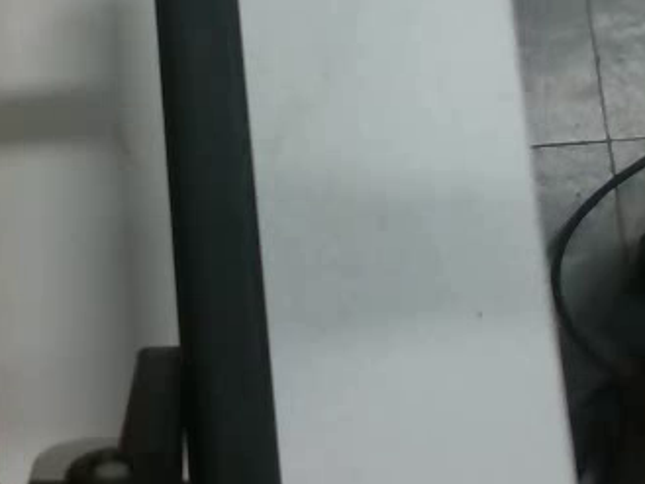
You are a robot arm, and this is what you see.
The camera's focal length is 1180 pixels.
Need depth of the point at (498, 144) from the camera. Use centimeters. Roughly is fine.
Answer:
28 cm
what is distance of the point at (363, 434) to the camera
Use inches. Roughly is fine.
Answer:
10 in
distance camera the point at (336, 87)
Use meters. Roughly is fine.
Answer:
0.28 m
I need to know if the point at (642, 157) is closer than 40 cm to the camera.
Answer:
no
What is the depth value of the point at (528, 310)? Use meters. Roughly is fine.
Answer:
0.27 m
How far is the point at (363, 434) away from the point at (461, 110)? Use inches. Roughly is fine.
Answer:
3 in
